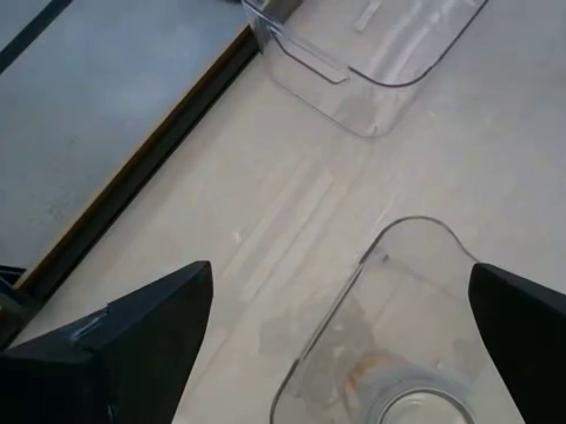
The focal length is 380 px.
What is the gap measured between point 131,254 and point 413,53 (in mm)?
341

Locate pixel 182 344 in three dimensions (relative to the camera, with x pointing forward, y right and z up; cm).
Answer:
(8.8, -2.3, -3.1)

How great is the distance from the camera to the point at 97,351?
0.060 meters

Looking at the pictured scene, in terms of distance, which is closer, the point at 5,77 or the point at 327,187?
the point at 327,187

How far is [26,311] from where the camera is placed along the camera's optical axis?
1.046 ft

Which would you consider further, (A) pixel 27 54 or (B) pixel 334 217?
(A) pixel 27 54

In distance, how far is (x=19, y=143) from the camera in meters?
1.102

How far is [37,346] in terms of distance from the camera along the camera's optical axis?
6.2 cm

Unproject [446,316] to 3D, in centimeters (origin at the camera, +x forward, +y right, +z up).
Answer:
(31.7, 13.9, -8.9)

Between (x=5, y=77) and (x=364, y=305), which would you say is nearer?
(x=364, y=305)

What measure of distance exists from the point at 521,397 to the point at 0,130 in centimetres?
138.1

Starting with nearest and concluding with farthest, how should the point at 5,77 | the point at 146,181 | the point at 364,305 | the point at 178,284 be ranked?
the point at 178,284 < the point at 364,305 < the point at 146,181 < the point at 5,77

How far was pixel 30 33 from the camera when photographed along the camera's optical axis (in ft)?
3.959

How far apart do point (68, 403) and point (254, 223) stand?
29.9 centimetres

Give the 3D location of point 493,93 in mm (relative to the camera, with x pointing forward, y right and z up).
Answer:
(369, 208, 117)

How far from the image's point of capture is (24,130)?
43.81 inches

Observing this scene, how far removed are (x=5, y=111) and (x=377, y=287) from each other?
4.126 feet

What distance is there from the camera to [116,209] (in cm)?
35.7

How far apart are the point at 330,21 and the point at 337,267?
0.261 m

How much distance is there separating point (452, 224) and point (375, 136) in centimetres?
10.9

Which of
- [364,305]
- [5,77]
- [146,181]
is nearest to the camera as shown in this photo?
[364,305]

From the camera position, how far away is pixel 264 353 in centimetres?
32.1

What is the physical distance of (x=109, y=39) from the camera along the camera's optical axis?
117.4 centimetres
